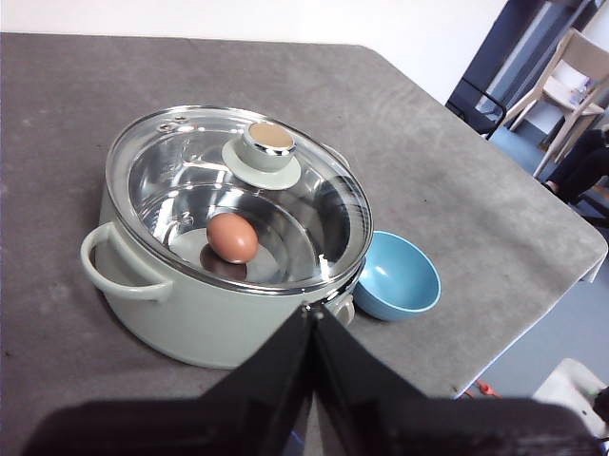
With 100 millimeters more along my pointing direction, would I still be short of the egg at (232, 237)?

yes

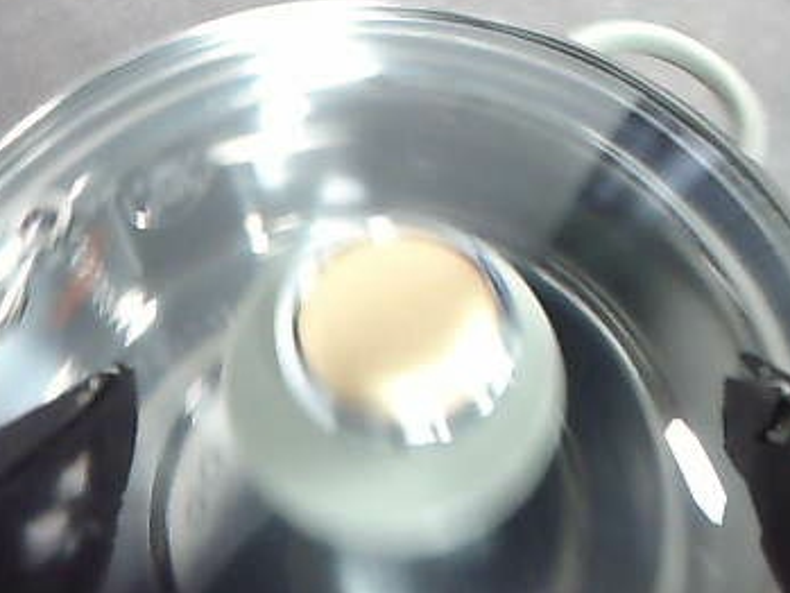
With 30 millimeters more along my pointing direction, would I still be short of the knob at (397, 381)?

yes

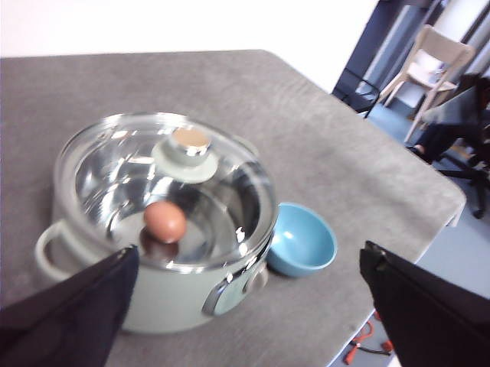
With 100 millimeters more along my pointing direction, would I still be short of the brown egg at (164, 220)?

yes

